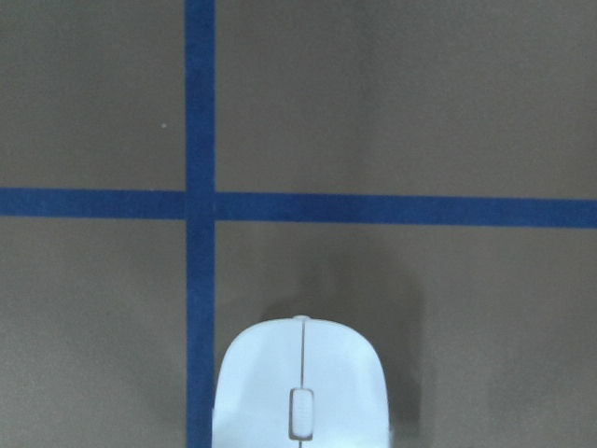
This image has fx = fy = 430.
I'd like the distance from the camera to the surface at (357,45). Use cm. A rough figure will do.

14 cm

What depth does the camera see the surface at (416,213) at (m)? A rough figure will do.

0.15 m

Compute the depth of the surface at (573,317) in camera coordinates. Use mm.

153 mm

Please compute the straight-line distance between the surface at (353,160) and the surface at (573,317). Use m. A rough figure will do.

0.10 m

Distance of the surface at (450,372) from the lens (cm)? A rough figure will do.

16 cm

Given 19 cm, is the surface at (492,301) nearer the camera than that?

yes

